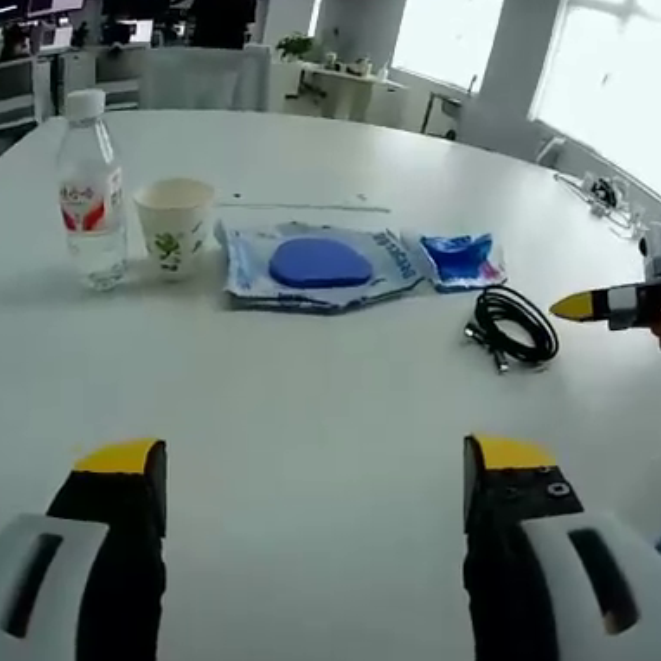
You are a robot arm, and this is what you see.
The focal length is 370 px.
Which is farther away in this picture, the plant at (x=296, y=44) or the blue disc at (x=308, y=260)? plant
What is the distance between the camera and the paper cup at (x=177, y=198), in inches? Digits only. 13
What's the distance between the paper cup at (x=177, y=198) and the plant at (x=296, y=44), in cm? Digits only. 362
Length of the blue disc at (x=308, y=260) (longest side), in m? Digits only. 0.11
